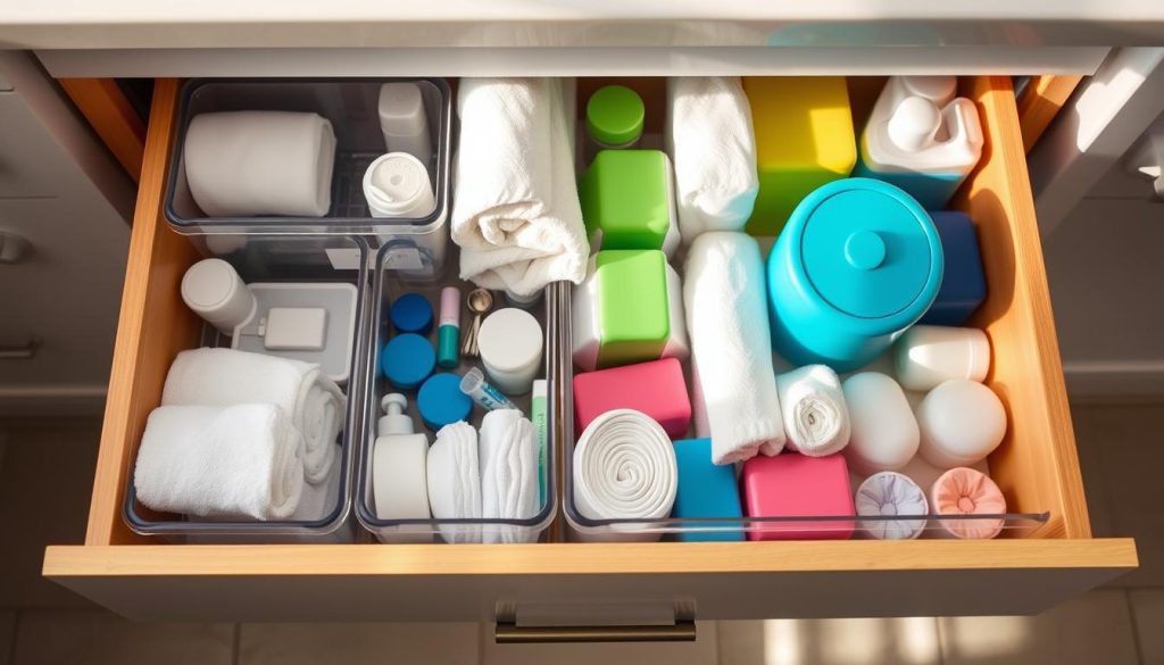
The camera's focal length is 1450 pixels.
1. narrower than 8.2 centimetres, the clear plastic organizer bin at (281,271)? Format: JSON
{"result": false}
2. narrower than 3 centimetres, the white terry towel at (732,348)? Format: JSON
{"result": false}
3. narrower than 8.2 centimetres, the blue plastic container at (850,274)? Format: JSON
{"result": false}
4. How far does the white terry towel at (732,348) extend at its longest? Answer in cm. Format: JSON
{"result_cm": 15.2}
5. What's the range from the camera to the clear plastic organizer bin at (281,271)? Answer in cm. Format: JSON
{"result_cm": 104.6}
